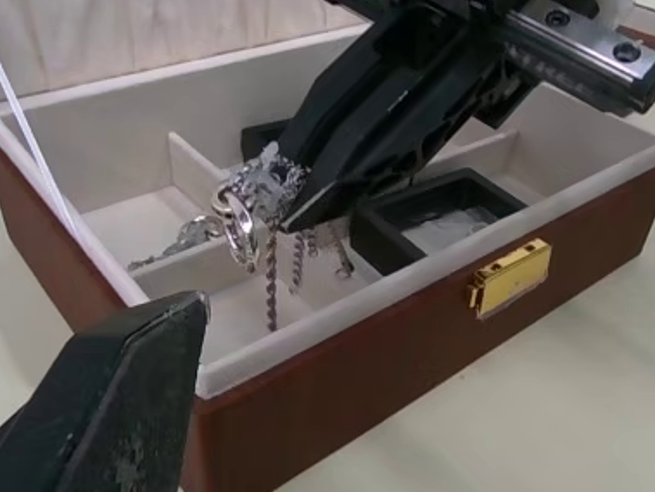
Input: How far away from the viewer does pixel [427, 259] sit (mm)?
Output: about 202 millimetres
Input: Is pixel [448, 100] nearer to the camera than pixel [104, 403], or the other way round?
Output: pixel [104, 403]
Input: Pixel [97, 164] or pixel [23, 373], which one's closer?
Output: pixel [23, 373]
